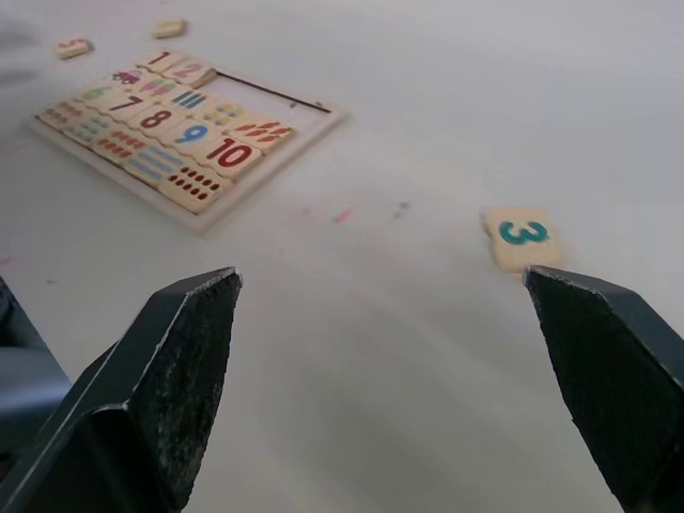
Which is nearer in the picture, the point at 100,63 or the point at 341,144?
the point at 341,144

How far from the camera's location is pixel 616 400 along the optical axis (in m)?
0.069

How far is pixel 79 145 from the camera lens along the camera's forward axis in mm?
273

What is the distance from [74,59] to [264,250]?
1.022ft

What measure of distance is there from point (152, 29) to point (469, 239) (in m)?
0.369

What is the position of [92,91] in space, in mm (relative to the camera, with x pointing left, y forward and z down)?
(190, 319, -125)

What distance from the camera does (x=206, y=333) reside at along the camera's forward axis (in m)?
0.078

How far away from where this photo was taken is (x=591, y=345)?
76mm

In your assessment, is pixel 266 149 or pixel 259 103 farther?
pixel 259 103

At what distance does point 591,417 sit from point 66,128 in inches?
13.23

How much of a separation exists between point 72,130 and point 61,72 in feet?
0.370

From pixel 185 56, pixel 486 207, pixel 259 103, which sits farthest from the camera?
pixel 185 56

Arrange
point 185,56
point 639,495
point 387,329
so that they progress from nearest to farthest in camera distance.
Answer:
point 639,495 → point 387,329 → point 185,56

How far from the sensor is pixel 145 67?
13.28 inches

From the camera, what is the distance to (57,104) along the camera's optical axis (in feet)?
1.029

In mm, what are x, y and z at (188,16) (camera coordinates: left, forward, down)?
(149, 408, -233)

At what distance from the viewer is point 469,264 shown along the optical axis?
18.4cm

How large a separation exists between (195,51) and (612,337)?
382mm

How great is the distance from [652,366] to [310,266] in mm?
146

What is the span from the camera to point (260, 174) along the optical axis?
235 millimetres

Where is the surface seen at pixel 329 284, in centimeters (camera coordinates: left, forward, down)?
(0.5, 18.6, 1.3)

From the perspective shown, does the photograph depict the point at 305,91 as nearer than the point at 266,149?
No

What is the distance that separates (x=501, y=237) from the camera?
19.1cm
